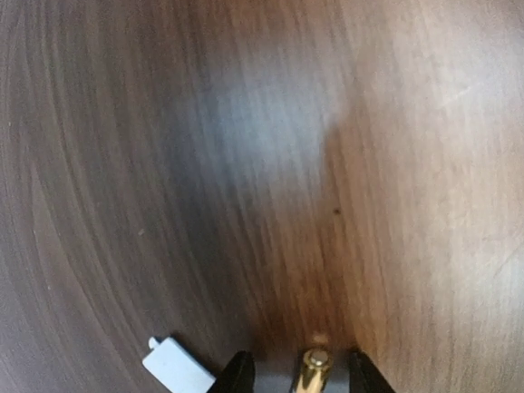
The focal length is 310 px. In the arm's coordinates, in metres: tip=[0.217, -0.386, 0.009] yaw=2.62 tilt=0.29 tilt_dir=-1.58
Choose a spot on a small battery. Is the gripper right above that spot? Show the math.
Small battery: pixel (317, 359)
Where the gripper would land: (301, 366)
Error right in the image ≈ 0.006 m
Error up in the image ≈ 0.004 m
Image right, in the arm's axes = (cos(yaw), sin(yaw)) = (cos(2.62), sin(2.62)) = (-0.867, 0.498)
Image up, in the arm's axes = (-sin(yaw), cos(yaw)) = (-0.498, -0.867)
Move = error right * image right + error up * image up = 0.006 * (-0.867, 0.498) + 0.004 * (-0.498, -0.867) = (-0.007, 0.000) m
Goal = tip + move = (0.217, -0.386) + (-0.007, 0.000) = (0.210, -0.386) m
Distance to move = sqrt((-0.007)^2 + 0.000^2) = 0.007 m
Lined up (within 0.02 m)? 0.007 < 0.02, so yes
